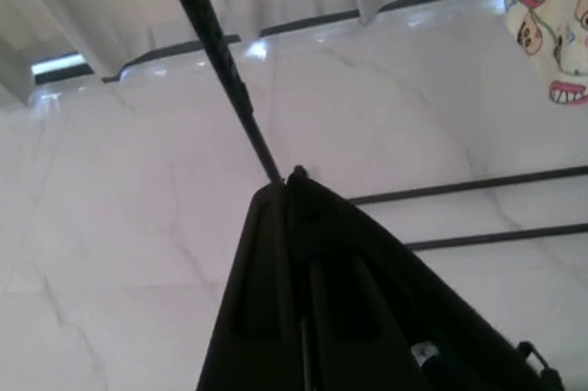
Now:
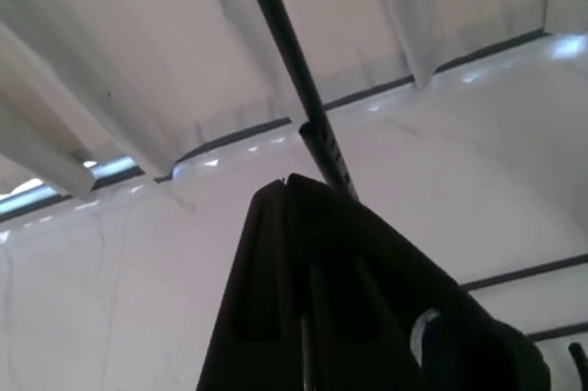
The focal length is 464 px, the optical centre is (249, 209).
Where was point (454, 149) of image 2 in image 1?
[380, 82]
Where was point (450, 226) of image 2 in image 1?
[358, 148]
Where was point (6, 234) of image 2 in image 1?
out of view
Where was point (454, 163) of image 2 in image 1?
[376, 94]
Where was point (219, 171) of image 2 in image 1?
[166, 79]
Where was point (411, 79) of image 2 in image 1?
[357, 13]
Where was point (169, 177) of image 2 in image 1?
[116, 78]
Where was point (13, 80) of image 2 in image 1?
out of view
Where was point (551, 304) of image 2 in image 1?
[427, 223]
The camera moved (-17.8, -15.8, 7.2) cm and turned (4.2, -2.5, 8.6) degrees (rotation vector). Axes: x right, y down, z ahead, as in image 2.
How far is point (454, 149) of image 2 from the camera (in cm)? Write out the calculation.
Same point in image 1: (380, 82)
Lens distortion: small
Without the rotation = (380, 82) rotated by (-4.2, 2.5, -8.6) degrees = (381, 97)
Parallax in x = 381 - 454 = -73 px
Pixels from centre = 381 - 249 = 132 px
Depth = (focal length * move right - pixels from centre * move ahead) / parallax = (464 * (-17.8) - 132 * 7.2) / (-73) = (-8259.2 - 950.4) / (-73) = -9209.6 / (-73) = 126.2 cm
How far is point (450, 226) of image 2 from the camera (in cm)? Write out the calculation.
Same point in image 1: (358, 148)
Lens distortion: small
Without the rotation = (358, 148) rotated by (-4.2, 2.5, -8.6) degrees = (371, 165)
Parallax in x = 371 - 450 = -79 px
Pixels from centre = 371 - 249 = 122 px
Depth = (focal length * move right - pixels from centre * move ahead) / parallax = (464 * (-17.8) - 122 * 7.2) / (-79) = (-8259.2 - 878.4) / (-79) = -9137.6 / (-79) = 115.7 cm
